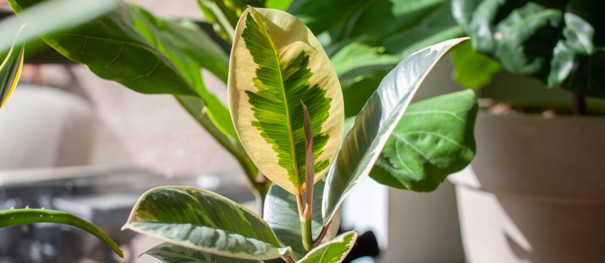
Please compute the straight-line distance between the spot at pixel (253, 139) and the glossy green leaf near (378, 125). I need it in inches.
3.4
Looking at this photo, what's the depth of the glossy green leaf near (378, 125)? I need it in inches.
12.4
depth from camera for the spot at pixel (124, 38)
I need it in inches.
16.8
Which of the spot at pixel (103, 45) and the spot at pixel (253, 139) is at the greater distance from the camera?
spot at pixel (103, 45)
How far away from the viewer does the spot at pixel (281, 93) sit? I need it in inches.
12.5
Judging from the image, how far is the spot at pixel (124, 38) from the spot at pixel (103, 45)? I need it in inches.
0.9
